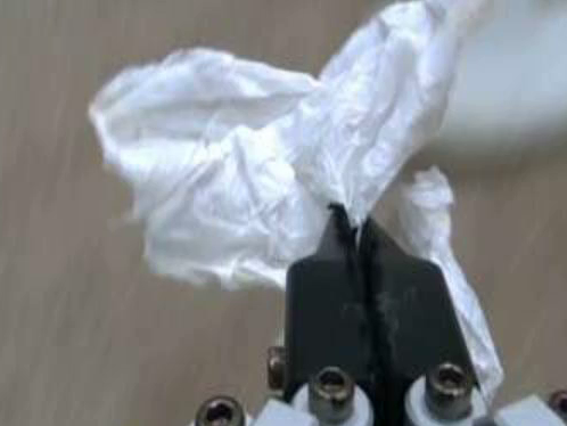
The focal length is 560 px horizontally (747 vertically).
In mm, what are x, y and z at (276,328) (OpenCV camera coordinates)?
(-3, 45, 282)

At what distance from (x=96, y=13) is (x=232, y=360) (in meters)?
0.258

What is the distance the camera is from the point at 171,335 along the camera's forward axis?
0.917ft

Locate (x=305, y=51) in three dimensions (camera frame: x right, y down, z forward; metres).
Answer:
(0.017, -0.087, 0.401)

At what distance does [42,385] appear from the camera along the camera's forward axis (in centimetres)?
26.6

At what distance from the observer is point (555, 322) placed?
28.0 centimetres

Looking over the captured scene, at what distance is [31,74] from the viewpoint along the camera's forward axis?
389 millimetres

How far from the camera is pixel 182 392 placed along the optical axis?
0.862 ft

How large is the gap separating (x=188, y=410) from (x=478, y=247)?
172mm

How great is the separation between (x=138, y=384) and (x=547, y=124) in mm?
266

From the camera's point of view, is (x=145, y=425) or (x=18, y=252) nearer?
(x=145, y=425)

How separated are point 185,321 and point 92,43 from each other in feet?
0.663

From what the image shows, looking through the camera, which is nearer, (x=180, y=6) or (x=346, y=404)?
(x=346, y=404)

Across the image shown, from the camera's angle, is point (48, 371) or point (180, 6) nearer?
point (48, 371)

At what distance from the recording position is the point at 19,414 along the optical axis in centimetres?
25.8

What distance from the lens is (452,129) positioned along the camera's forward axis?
1.090ft

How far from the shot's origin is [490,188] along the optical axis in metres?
0.330
